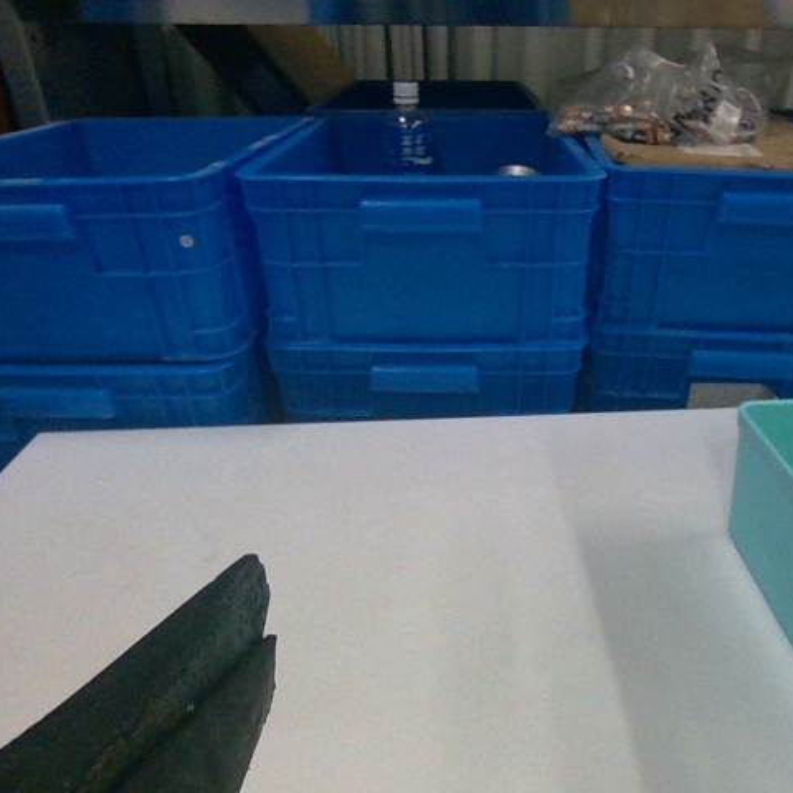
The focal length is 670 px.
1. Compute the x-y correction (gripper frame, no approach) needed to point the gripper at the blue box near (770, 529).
right by 16.4 centimeters / down by 19.7 centimeters
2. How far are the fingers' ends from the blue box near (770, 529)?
34.9 centimeters
